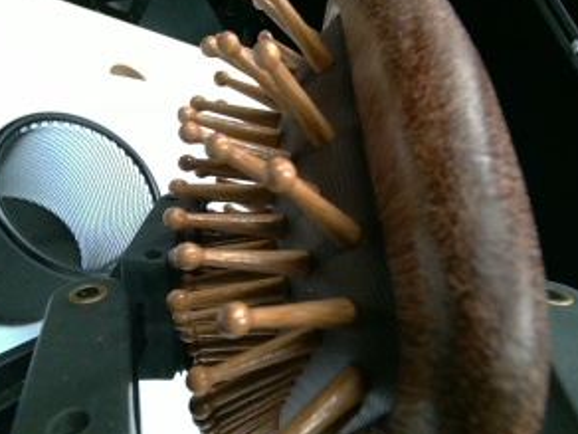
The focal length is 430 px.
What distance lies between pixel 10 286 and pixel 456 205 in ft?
0.736

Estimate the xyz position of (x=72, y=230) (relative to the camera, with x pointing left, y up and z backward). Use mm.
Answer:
(147, -9, -283)

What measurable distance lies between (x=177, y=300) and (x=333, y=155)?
4.0 cm

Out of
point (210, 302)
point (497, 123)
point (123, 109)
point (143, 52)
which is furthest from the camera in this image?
point (143, 52)

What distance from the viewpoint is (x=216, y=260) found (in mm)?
80

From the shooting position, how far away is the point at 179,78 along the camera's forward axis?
0.497 meters

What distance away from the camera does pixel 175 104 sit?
0.442 meters

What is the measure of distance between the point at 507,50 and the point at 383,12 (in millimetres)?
1214

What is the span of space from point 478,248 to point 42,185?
0.276 m

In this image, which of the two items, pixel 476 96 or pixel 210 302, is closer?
pixel 476 96

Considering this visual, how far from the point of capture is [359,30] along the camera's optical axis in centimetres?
6.6

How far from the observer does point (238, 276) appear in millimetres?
87

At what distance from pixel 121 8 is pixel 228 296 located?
92.6cm

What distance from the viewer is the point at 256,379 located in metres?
0.080

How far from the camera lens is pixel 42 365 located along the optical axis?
2.37 inches

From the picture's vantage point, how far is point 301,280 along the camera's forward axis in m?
0.083

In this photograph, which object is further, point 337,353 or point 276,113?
point 276,113

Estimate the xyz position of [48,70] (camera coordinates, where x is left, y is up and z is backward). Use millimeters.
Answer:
(195, 119, -338)

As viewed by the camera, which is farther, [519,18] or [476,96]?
[519,18]

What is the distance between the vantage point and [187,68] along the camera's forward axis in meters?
0.518

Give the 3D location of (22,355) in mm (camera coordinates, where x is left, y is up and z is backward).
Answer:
(47, -24, -72)

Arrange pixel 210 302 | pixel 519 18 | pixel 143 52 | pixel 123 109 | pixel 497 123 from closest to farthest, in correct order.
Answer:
pixel 497 123 < pixel 210 302 < pixel 123 109 < pixel 143 52 < pixel 519 18

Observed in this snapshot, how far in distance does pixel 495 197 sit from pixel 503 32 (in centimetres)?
123.4
